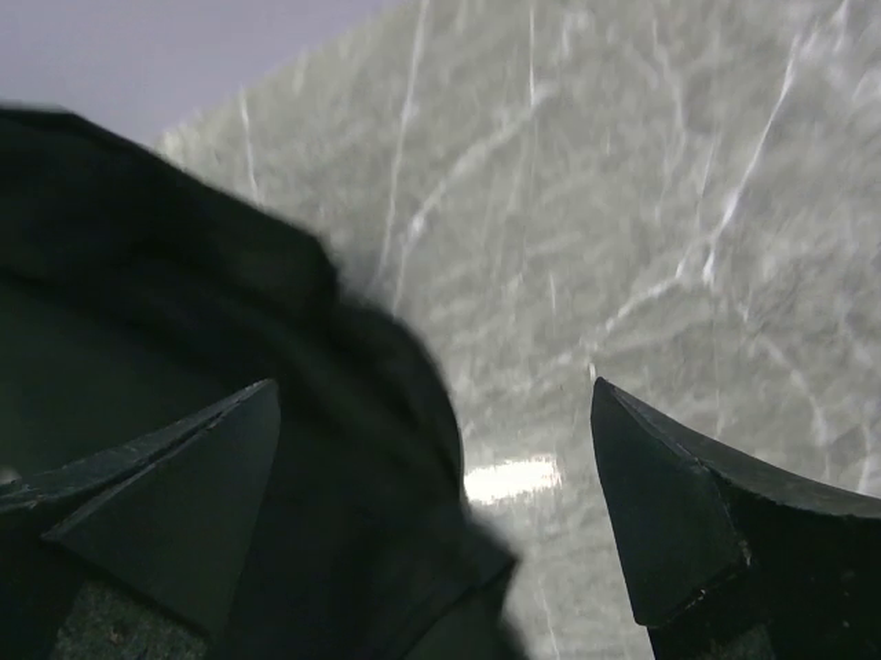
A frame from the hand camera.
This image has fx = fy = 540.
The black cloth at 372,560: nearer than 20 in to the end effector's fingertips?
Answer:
yes
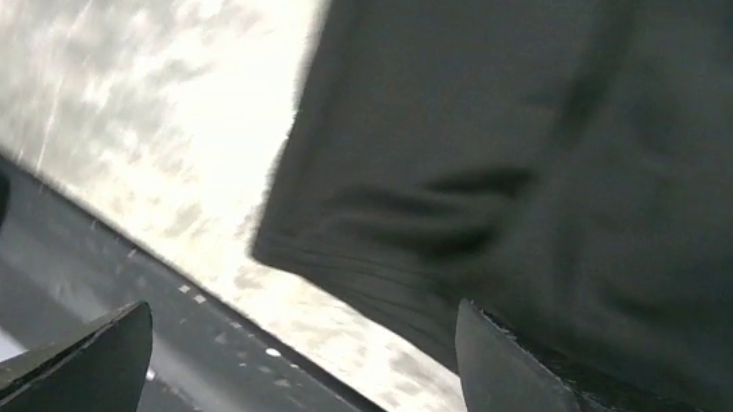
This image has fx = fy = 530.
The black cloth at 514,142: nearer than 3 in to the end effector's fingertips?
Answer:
no
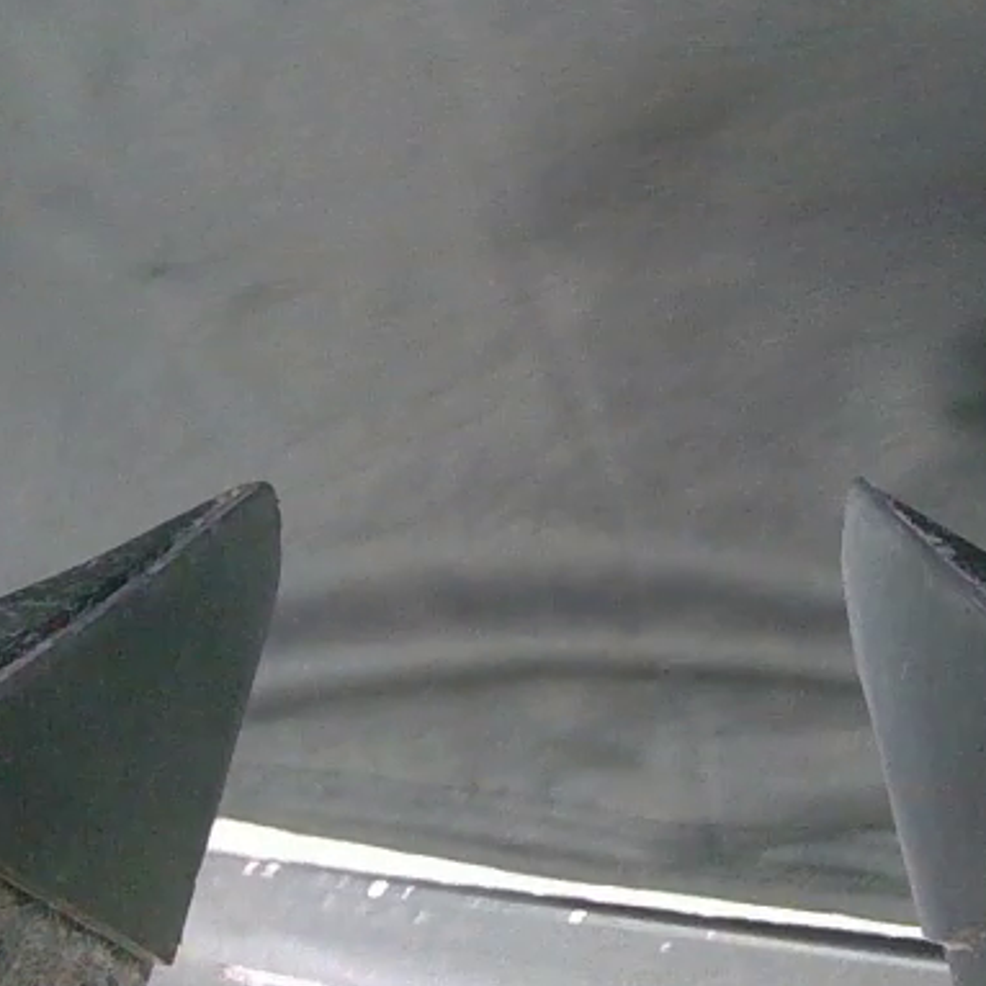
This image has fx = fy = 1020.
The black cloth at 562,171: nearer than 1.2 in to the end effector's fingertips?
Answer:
no
